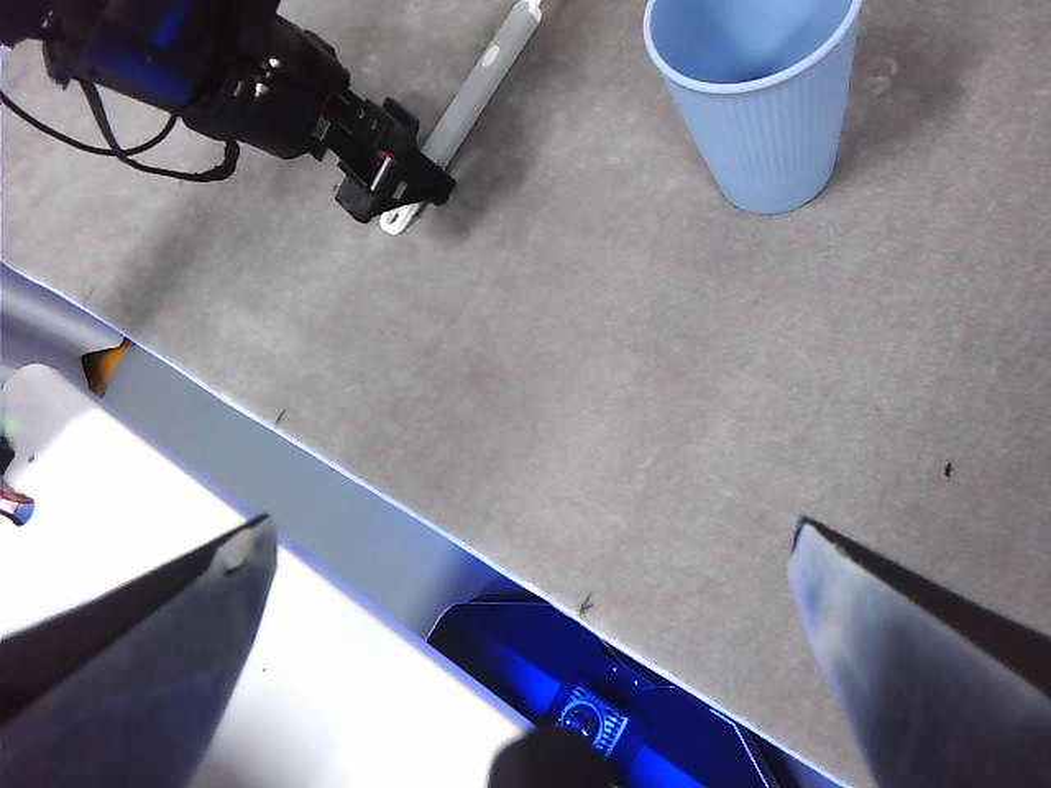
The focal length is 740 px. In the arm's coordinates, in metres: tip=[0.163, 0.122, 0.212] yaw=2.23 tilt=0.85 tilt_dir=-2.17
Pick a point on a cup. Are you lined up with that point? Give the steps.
Cup: at (775, 122)
Going straight down, the gripper lands at: (697, 650)
Gap right in the picture ≈ 0.059 m
Gap up in the picture ≈ 0.185 m
Picture right, in the arm's axes = (cos(yaw), sin(yaw)) = (cos(2.23), sin(2.23)) = (-0.612, 0.790)
Picture up, in the arm's axes = (-sin(yaw), cos(yaw)) = (-0.790, -0.612)
Move = gap right × picture right + gap up × picture up = 0.059 × (-0.612, 0.790) + 0.185 × (-0.790, -0.612) = (-0.182, -0.067) m
New position = tip + move = (0.163, 0.122) + (-0.182, -0.067) = (-0.019, 0.055) m
Distance to move = √((-0.182)² + (-0.067)²) = 0.194 m
Lined up (within 0.02 m)? 0.194 ≥ 0.02, so no
